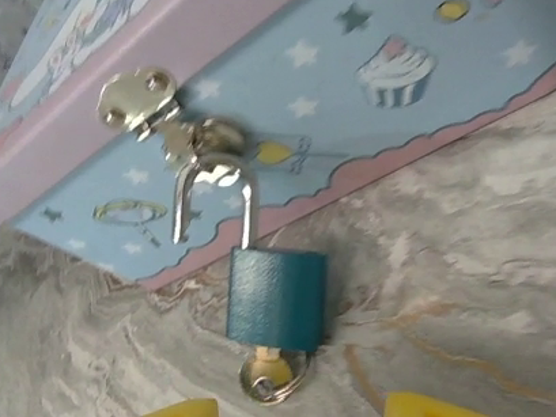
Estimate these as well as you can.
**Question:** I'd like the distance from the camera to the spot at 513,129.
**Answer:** ~12.7 cm

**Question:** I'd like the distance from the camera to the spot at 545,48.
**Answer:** ~11.6 cm

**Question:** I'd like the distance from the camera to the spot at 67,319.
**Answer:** ~24.6 cm

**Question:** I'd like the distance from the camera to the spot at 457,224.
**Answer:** ~12.5 cm

